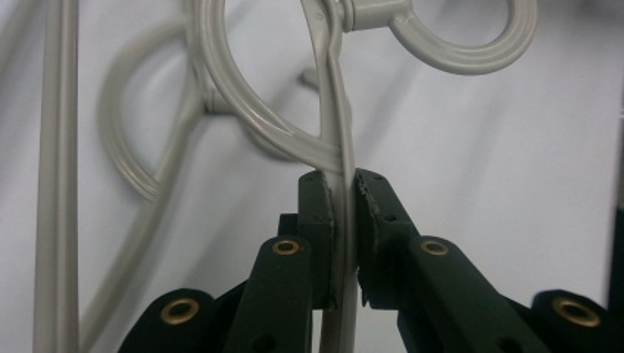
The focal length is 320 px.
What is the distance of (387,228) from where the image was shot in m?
0.075

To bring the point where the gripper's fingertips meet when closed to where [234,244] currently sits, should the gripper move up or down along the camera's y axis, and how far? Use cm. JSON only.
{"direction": "down", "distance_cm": 2.7}

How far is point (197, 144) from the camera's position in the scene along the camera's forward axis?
0.180 metres

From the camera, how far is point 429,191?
0.187m

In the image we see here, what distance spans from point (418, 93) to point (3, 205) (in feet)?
0.797

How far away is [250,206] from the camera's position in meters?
0.170

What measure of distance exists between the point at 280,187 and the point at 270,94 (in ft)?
0.208

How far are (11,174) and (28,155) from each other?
12mm

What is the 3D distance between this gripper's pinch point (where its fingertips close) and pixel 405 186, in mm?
86

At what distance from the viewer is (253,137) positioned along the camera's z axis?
7.35 inches

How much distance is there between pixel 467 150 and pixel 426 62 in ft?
0.342

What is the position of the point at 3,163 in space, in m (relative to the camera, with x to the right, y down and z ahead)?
(-0.161, -0.007, 0.165)

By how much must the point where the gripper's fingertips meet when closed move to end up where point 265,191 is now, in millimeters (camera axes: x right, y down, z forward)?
(-35, 1, 61)

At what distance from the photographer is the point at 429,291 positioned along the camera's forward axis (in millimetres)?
59

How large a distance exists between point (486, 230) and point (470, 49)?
110mm

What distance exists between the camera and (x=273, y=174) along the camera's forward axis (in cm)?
17.9

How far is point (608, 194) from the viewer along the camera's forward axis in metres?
0.201

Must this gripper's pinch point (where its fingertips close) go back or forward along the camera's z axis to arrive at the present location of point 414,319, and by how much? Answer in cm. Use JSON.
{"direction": "back", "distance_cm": 4.7}

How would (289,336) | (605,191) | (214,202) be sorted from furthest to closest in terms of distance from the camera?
(605,191), (214,202), (289,336)

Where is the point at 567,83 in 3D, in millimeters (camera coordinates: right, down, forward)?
(191, -70, 237)

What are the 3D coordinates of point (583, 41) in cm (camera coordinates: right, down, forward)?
(22.1, -11.0, 25.8)

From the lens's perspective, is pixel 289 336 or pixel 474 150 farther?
pixel 474 150

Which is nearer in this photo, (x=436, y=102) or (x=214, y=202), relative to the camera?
(x=214, y=202)

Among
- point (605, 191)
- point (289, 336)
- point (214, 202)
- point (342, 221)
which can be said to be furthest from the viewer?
point (605, 191)

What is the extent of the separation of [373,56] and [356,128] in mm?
63

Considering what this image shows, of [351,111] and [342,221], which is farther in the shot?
[351,111]

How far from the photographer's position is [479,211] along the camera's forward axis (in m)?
0.186
